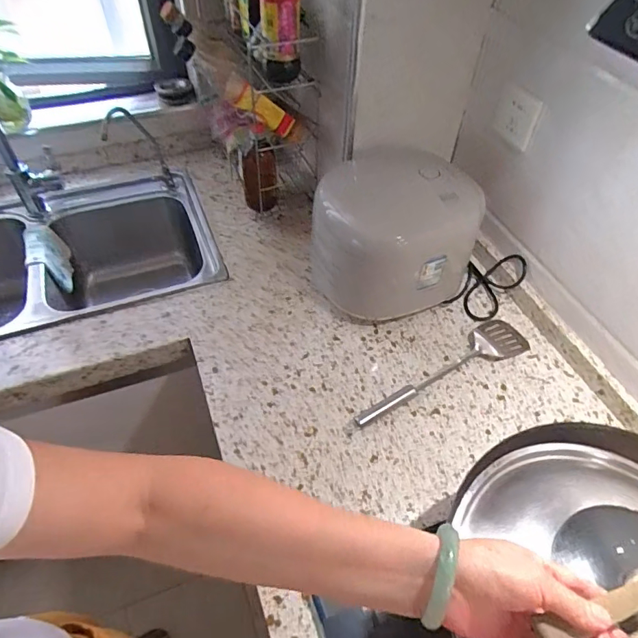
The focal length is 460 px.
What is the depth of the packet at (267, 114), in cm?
83.4
